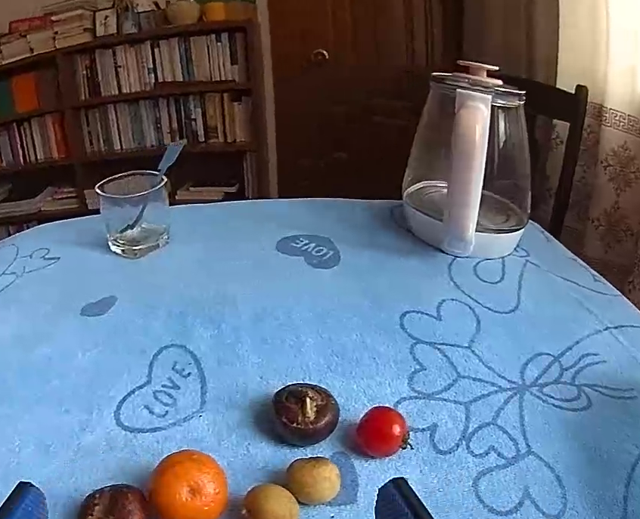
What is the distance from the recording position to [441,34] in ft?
6.15

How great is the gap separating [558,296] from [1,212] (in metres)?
2.32

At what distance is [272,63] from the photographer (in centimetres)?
192.6

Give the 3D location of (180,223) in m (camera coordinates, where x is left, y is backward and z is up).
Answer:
(0.161, -0.529, 0.045)

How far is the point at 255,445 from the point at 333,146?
1.93 meters

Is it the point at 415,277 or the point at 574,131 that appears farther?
the point at 574,131

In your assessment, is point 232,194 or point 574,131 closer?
point 574,131

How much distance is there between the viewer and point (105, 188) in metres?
0.46

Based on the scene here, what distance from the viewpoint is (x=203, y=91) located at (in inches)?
70.26

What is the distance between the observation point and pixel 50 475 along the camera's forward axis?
0.21 m

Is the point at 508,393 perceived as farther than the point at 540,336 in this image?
No

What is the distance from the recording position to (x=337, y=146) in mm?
2079

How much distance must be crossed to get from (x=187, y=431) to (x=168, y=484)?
0.07 metres

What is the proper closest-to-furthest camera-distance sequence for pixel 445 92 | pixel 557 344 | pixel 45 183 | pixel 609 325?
pixel 557 344, pixel 609 325, pixel 445 92, pixel 45 183

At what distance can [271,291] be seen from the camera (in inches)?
15.64

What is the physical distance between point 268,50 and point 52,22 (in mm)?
932

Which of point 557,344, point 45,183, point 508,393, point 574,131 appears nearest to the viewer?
point 508,393

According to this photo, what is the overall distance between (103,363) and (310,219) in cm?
31.4

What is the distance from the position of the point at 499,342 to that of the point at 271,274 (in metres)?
0.21

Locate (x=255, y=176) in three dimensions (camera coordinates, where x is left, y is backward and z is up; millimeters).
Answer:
(266, -1986, 363)

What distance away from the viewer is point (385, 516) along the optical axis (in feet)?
0.35

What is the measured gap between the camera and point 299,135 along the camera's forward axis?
2.06 m

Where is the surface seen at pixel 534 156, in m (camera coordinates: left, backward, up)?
(-0.649, -1.271, 0.329)
